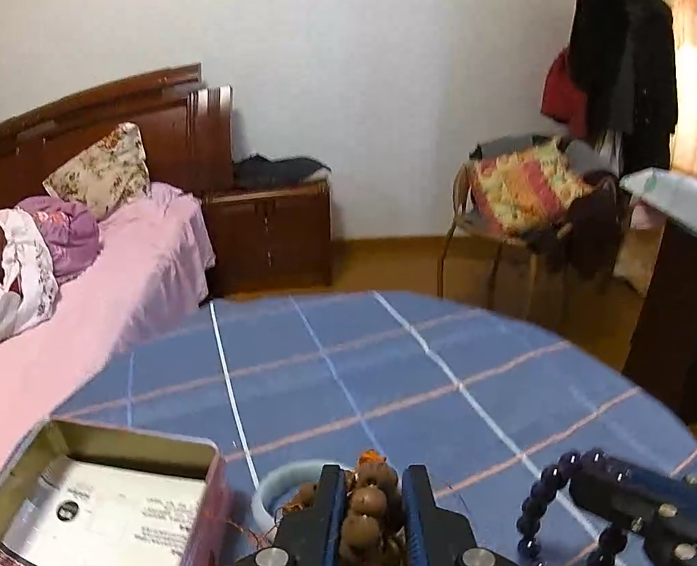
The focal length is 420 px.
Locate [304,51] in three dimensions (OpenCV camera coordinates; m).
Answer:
(-0.217, -1.137, 1.809)

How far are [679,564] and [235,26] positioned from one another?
219.2 centimetres

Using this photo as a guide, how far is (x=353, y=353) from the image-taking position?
38.1 cm

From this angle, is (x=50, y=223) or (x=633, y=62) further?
(x=633, y=62)

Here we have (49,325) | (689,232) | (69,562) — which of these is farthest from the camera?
(689,232)

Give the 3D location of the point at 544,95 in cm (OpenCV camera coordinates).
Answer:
(91.7, -96.4, 175.2)

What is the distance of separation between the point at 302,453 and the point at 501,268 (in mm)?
1931

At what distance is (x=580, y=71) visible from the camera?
1534 mm

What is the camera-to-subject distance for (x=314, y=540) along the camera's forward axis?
0.078 m

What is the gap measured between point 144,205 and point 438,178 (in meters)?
1.462

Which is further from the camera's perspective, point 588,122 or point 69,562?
point 588,122

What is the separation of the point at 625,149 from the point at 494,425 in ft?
5.981

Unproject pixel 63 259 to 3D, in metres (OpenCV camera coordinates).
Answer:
(-0.794, -0.108, 0.982)

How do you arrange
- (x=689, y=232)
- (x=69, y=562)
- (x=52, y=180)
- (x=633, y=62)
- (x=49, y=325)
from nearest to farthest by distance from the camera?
(x=69, y=562) < (x=49, y=325) < (x=689, y=232) < (x=633, y=62) < (x=52, y=180)

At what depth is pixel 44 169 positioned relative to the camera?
1531 mm

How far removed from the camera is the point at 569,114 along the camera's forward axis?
1704 mm

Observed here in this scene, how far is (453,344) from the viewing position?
39.1cm

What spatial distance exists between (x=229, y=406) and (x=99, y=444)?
0.366 ft

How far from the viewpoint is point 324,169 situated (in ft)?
6.157

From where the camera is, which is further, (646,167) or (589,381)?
(646,167)

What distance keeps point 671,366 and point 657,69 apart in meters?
1.280

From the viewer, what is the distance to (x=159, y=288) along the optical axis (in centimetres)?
103.5

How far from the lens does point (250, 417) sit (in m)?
0.308
